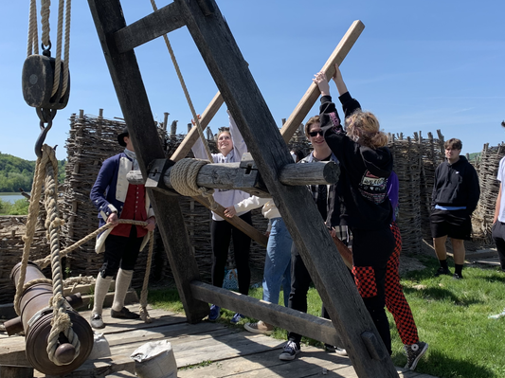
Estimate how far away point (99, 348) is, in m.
3.14
